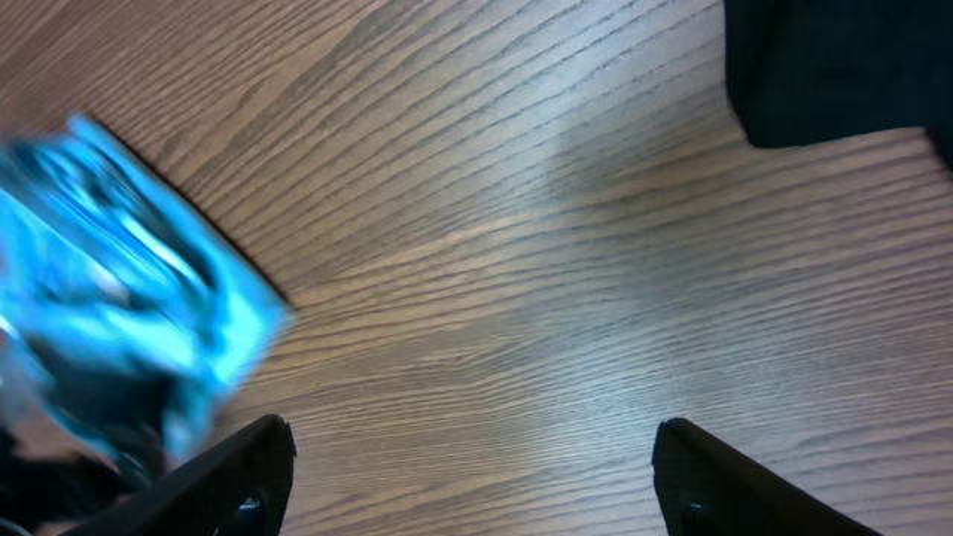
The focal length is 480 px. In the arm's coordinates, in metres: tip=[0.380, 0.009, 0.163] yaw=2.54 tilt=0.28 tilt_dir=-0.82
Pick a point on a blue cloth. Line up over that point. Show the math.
Blue cloth: at (134, 292)
Spot straight below the gripper: (563, 218)
Offset right in the image ≈ -0.298 m
Offset up in the image ≈ -0.076 m
Image right, in the arm's axes = (cos(yaw), sin(yaw)) = (cos(2.54), sin(2.54)) = (-0.824, 0.566)
Image up, in the arm's axes = (-sin(yaw), cos(yaw)) = (-0.566, -0.824)
Move = offset right * image right + offset up * image up = -0.298 * (-0.824, 0.566) + (-0.076) * (-0.566, -0.824) = (0.289, -0.106) m
Target = tip + move = (0.380, 0.009) + (0.289, -0.106) = (0.669, -0.097) m
Length of the move = sqrt(0.289^2 + (-0.106)^2) = 0.308 m
Lined up before moving (within 0.02 m)? 0.308 >= 0.02, so no
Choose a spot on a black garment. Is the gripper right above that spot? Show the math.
Black garment: at (839, 61)
Spot straight below the gripper: (563, 218)
Offset right in the image ≈ 0.099 m
Offset up in the image ≈ 0.074 m
Image right, in the arm's axes = (cos(yaw), sin(yaw)) = (cos(2.54), sin(2.54)) = (-0.824, 0.566)
Image up, in the arm's axes = (-sin(yaw), cos(yaw)) = (-0.566, -0.824)
Move = offset right * image right + offset up * image up = 0.099 * (-0.824, 0.566) + 0.074 * (-0.566, -0.824) = (-0.123, -0.005) m
Target = tip + move = (0.380, 0.009) + (-0.123, -0.005) = (0.257, 0.004) m
Length of the move = sqrt((-0.123)^2 + (-0.005)^2) = 0.123 m
Lined up (within 0.02 m)? 0.123 >= 0.02, so no
